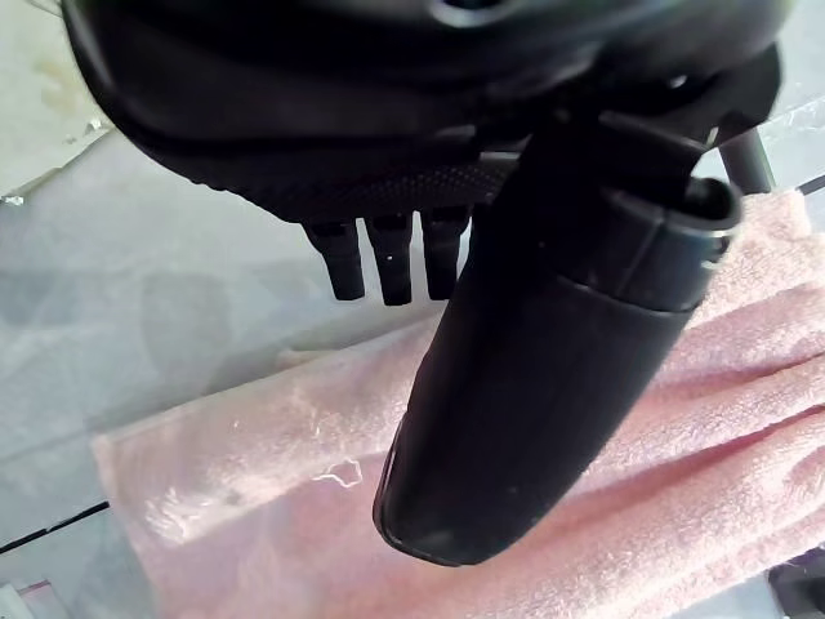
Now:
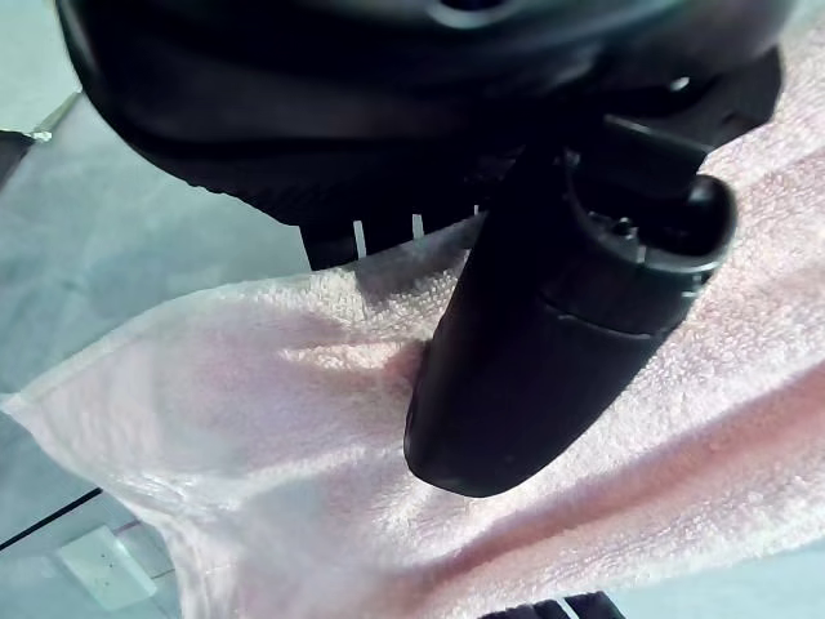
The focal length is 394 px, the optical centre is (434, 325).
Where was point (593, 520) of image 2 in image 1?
[494, 593]
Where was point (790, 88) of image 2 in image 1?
hidden
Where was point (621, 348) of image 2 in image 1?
on the gripper
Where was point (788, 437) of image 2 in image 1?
[627, 534]
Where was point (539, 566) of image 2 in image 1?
out of view
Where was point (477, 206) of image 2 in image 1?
on the gripper
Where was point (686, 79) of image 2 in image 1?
on the gripper
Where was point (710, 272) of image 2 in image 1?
on the gripper
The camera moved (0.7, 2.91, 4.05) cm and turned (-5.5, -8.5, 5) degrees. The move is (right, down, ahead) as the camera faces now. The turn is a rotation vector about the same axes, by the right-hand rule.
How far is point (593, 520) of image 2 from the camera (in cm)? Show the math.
In image 1: (494, 593)
Lens distortion: small
Corrected for the turn = (494, 593) rotated by (5.5, 8.5, -5) degrees = (572, 541)
Parallax in x = 572 - 593 = -21 px
Pixels from centre = 572 - 434 = 138 px
Depth = (focal length * move right - pixels from centre * move ahead) / parallax = (394 * 0.7 - 138 * 4.05) / (-21) = (275.8 - 558.9) / (-21) = -283.1 / (-21) = 13.5 cm
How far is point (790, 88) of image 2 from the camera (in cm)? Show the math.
In image 1: hidden, so can't triangulate
Estimated depth ~ 9.8 cm
